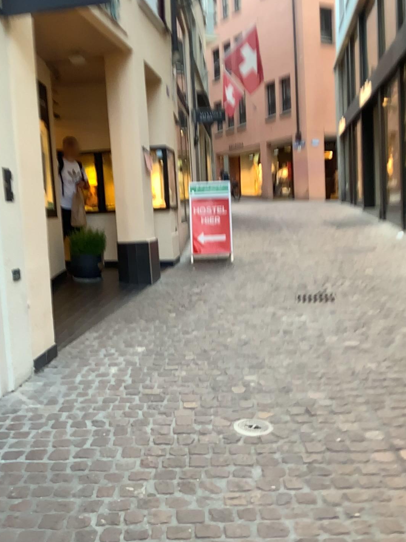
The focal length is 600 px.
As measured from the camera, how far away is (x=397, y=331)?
15.2 ft

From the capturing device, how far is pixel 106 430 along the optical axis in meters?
3.10

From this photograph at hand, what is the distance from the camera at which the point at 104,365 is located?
4.16 meters

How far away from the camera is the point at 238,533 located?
2207 millimetres

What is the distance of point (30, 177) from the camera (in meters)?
4.05

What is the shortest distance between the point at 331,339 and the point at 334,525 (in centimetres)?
239

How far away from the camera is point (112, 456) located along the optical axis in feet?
9.23

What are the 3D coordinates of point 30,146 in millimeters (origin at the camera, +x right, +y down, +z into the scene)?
(-1164, -841, 4033)

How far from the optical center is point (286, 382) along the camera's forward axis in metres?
3.75

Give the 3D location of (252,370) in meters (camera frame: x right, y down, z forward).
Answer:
(0.32, 0.65, 3.97)

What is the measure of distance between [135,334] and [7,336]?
4.40ft

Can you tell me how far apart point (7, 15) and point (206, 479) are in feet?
9.86

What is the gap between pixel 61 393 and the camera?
144 inches

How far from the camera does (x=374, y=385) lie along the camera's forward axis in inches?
144

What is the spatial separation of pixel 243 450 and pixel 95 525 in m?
0.85

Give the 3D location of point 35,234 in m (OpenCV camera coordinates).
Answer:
(-1.14, -0.25, 4.10)

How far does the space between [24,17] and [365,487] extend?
3.37m
